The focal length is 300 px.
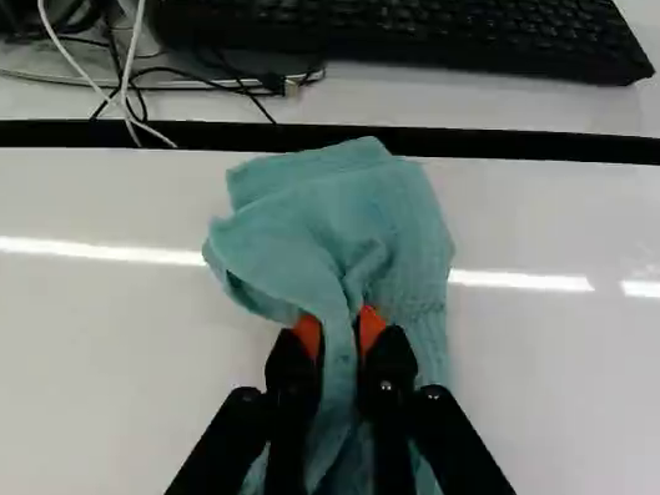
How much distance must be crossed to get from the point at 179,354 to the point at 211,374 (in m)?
0.03

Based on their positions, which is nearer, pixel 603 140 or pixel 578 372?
pixel 578 372

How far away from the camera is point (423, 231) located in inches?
6.98

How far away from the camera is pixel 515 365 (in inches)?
7.57

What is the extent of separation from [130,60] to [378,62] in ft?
0.70

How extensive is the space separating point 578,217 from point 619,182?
0.06 meters

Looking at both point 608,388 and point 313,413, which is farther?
point 608,388

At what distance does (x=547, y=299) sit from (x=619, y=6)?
365mm

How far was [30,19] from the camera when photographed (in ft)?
1.00

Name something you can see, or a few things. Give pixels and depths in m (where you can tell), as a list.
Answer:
- black keyboard [402,16]: 0.274 m
- green towel [407,225]

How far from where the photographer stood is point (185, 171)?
0.26 meters

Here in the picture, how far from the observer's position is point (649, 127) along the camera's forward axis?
0.858 feet

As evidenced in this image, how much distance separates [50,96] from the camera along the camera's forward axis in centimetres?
29.0

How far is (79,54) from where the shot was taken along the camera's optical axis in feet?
0.96

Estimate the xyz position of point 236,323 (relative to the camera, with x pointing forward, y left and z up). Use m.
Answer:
(0.208, 0.066, -0.054)

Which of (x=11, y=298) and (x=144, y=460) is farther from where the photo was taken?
(x=11, y=298)

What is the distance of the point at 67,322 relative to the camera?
0.21 m

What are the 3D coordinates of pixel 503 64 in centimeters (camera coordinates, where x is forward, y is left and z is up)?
(27.5, -15.7, 16.6)
